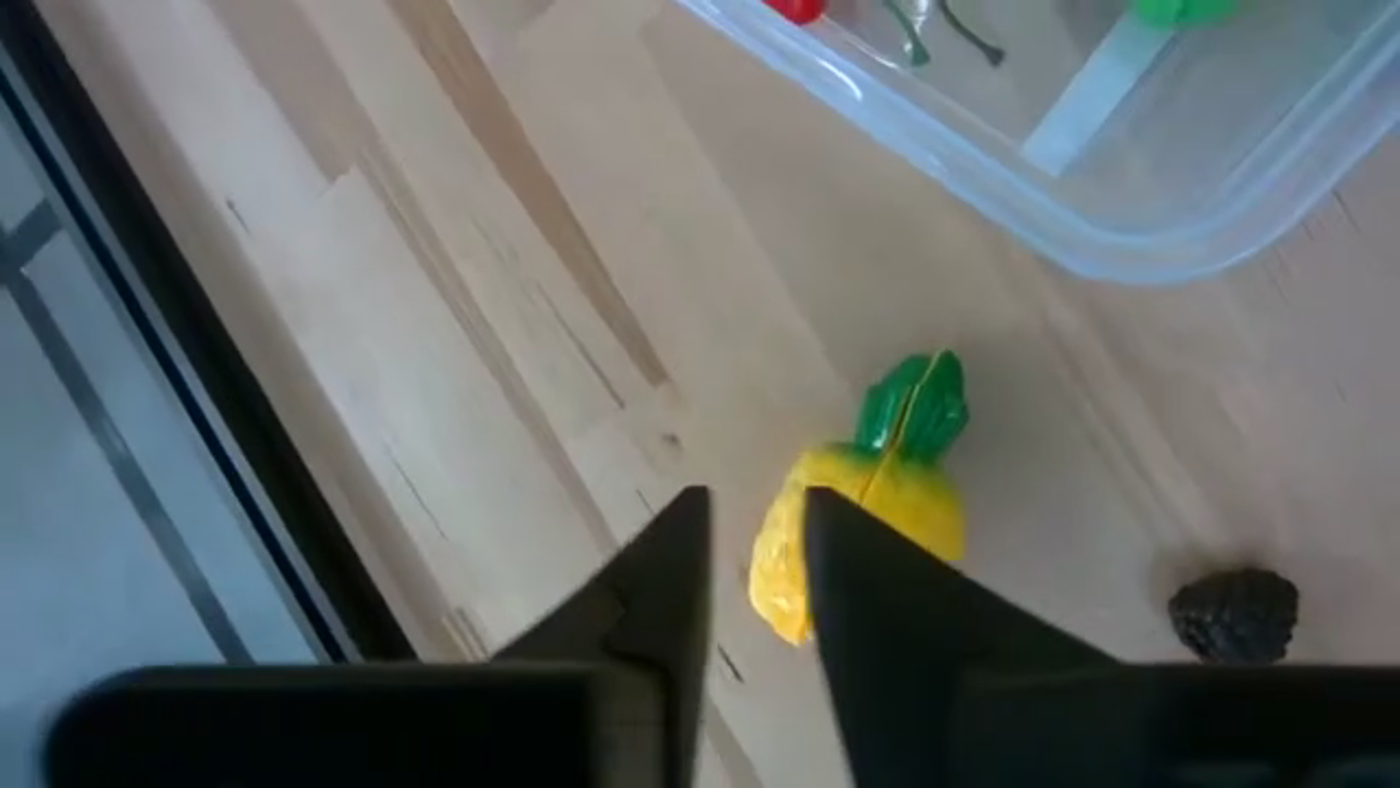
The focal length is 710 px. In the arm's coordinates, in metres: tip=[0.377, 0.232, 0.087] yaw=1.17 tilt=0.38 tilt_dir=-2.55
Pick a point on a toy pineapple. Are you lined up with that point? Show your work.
Toy pineapple: pixel (878, 469)
Going straight down, the gripper lands at: (840, 436)
Gap right in the picture ≈ 0.010 m
Gap up in the picture ≈ -0.006 m
Picture right, in the arm's axes = (cos(yaw), sin(yaw)) = (cos(1.17), sin(1.17)) = (0.390, 0.921)
Picture up, in the arm's axes = (-sin(yaw), cos(yaw)) = (-0.921, 0.390)
Move = gap right × picture right + gap up × picture up = 0.010 × (0.390, 0.921) + (-0.006) × (-0.921, 0.390) = (0.009, 0.007) m
Goal = tip + move = (0.377, 0.232) + (0.009, 0.007) = (0.386, 0.239) m
Distance to move = √(0.009² + 0.007²) = 0.011 m
Lined up (within 0.02 m)? 0.011 < 0.02, so yes
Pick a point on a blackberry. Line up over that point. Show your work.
Blackberry: pixel (1232, 611)
Going straight down, the gripper lands at: (840, 436)
Gap right in the picture ≈ 0.094 m
Gap up in the picture ≈ -0.042 m
Picture right, in the arm's axes = (cos(yaw), sin(yaw)) = (cos(1.17), sin(1.17)) = (0.390, 0.921)
Picture up, in the arm's axes = (-sin(yaw), cos(yaw)) = (-0.921, 0.390)
Move = gap right × picture right + gap up × picture up = 0.094 × (0.390, 0.921) + (-0.042) × (-0.921, 0.390) = (0.075, 0.070) m
Goal = tip + move = (0.377, 0.232) + (0.075, 0.070) = (0.452, 0.302) m
Distance to move = √(0.075² + 0.070²) = 0.103 m
Lined up to begin with (within 0.02 m)? 0.103 ≥ 0.02, so no
